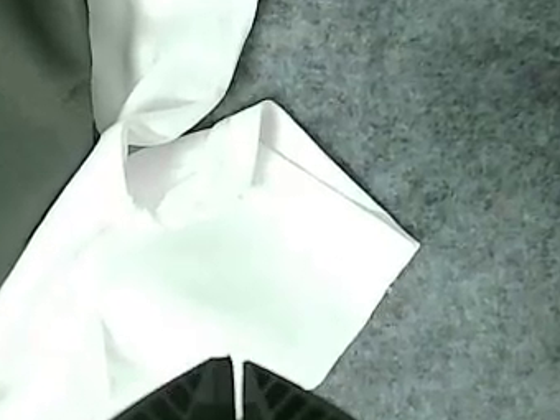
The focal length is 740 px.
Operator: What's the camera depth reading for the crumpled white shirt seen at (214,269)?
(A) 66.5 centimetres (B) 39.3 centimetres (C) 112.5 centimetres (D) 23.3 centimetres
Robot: D
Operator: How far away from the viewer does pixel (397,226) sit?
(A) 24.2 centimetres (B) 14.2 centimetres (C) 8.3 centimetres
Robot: A
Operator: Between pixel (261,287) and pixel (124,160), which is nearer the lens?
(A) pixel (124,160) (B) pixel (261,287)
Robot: A
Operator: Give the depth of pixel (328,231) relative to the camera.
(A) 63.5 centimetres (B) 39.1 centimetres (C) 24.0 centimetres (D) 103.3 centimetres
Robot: C
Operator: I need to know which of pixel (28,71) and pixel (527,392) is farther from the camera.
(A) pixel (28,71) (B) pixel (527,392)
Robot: B
